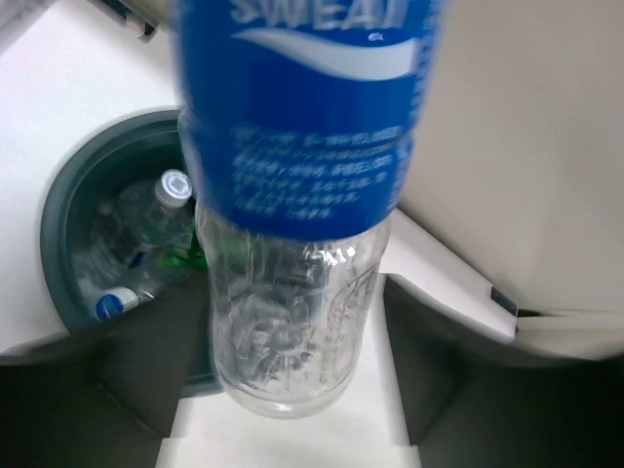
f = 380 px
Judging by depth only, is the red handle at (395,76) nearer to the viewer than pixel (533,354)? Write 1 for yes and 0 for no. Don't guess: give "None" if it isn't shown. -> None
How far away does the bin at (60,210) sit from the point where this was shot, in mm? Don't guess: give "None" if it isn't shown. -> 265 mm.
